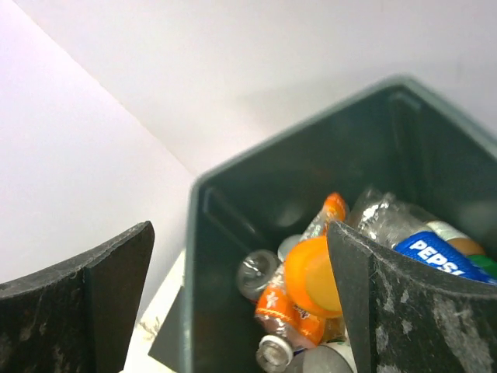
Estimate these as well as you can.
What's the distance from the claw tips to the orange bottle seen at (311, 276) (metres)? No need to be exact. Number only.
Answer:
0.13
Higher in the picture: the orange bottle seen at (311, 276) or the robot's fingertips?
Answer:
the robot's fingertips
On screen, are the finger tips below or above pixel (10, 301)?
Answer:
above
